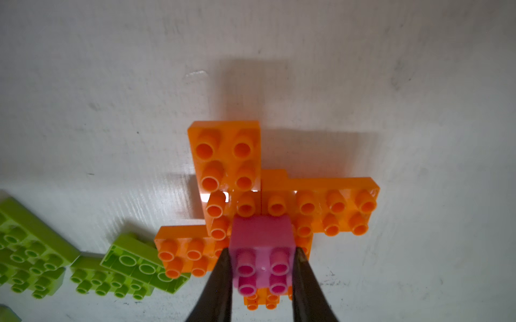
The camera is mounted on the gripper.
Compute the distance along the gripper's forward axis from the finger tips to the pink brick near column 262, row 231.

0.5 centimeters along the approach axis.

